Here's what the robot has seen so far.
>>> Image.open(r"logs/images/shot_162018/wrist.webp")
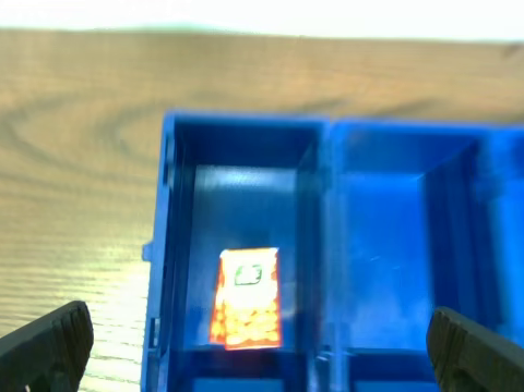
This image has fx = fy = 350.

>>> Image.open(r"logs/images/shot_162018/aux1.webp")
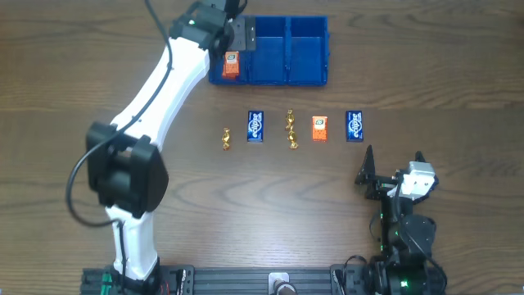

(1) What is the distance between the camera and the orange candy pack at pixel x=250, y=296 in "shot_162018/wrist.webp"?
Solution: Close to 8.5 inches.
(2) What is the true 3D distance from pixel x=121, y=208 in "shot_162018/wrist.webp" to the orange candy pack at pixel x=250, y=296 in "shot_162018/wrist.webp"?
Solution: Approximately 5.1 inches.
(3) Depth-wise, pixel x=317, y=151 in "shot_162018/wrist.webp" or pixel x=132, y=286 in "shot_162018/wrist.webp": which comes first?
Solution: Pixel x=317, y=151 in "shot_162018/wrist.webp" is nearer.
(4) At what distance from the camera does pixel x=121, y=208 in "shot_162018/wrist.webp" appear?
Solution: It's about 10.8 inches away.
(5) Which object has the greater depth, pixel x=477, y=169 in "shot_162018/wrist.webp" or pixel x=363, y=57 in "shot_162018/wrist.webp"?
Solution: Pixel x=363, y=57 in "shot_162018/wrist.webp" is farther.
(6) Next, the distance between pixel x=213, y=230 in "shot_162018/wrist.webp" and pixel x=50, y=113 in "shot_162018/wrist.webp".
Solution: Roughly 6.7 inches.
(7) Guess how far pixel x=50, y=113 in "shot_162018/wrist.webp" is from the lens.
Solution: 11.3 inches or so.
